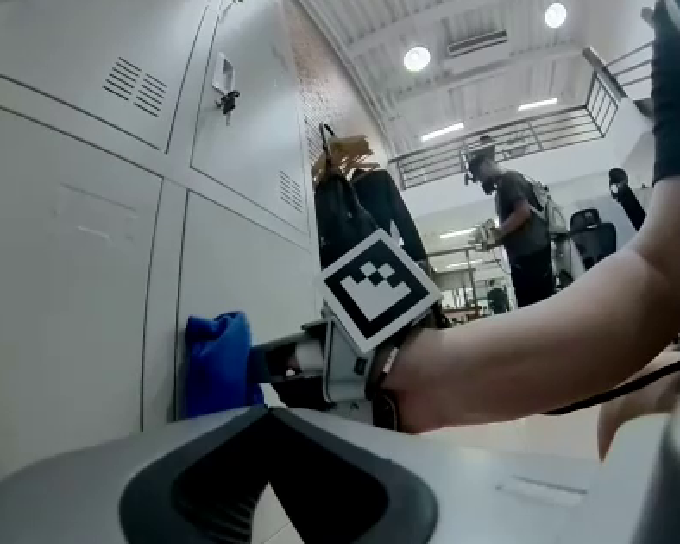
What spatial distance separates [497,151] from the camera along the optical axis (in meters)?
4.338

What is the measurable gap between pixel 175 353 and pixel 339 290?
15.1 centimetres

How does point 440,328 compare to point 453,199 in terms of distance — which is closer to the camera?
point 440,328

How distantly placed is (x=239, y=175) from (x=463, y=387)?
1.101ft

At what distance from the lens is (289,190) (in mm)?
440

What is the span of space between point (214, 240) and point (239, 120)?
220 mm

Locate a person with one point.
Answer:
[513,216]

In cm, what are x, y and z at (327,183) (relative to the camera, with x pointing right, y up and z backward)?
(-5.2, 42.7, -124.7)

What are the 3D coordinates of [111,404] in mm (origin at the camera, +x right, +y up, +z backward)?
(-158, -98, -126)

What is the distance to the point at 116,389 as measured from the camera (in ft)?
0.435

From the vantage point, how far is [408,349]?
17.1cm

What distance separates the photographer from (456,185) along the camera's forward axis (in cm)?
421.4

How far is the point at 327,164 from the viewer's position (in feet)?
4.357

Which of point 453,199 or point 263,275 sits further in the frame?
point 453,199

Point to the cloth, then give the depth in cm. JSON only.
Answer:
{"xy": [218, 365], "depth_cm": 17.5}

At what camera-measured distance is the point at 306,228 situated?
468 mm

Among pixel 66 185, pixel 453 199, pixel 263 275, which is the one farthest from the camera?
pixel 453 199

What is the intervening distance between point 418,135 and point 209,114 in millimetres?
5188

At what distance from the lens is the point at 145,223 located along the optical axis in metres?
0.183
